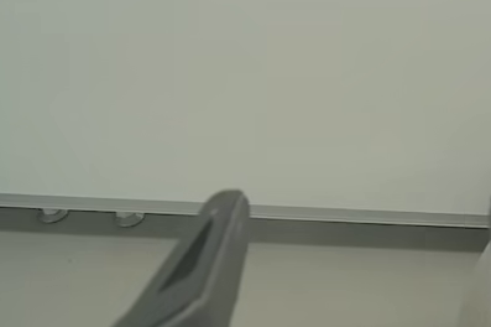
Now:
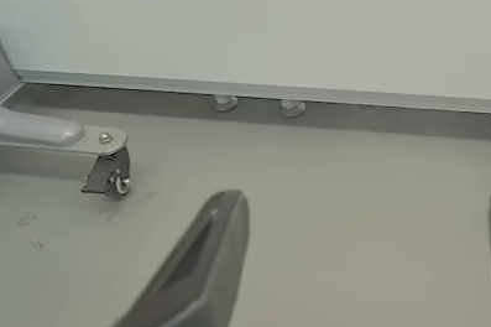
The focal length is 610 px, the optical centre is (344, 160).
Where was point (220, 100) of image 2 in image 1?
[47, 213]
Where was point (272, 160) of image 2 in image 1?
[102, 278]
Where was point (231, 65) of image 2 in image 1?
[55, 177]
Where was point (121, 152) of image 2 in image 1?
out of view
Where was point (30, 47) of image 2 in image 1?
out of view
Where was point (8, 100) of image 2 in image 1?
out of view
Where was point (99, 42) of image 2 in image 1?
out of view
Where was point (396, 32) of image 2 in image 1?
[228, 145]
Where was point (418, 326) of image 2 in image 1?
out of view
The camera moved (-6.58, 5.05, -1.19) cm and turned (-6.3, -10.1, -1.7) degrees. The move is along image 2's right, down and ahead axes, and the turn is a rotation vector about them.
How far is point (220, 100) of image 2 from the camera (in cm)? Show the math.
Same point in image 1: (47, 213)
Lens distortion: small
With the camera's turn undone = (47, 213) rotated by (6.3, 10.1, 1.7) degrees = (171, 138)
Parallax in x = 171 − 220 = -49 px
Pixels from centre = 171 − 344 = -173 px
Depth = (focal length × move right − pixels from centre × move ahead) / parallax = (610 × (-6.58) − (-173) × (-1.19)) / (-49) = (-4013.8 − 205.87) / (-49) = -4219.67 / (-49) = 86.1 cm
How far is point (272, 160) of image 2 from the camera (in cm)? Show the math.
Same point in image 1: (102, 278)
Lens distortion: small
With the camera's turn undone = (102, 278) rotated by (6.3, 10.1, 1.7) degrees = (220, 200)
Parallax in x = 220 − 272 = -52 px
Pixels from centre = 220 − 344 = -124 px
Depth = (focal length × move right − pixels from centre × move ahead) / parallax = (610 × (-6.58) − (-124) × (-1.19)) / (-52) = (-4013.8 − 147.56) / (-52) = -4161.36 / (-52) = 80.0 cm
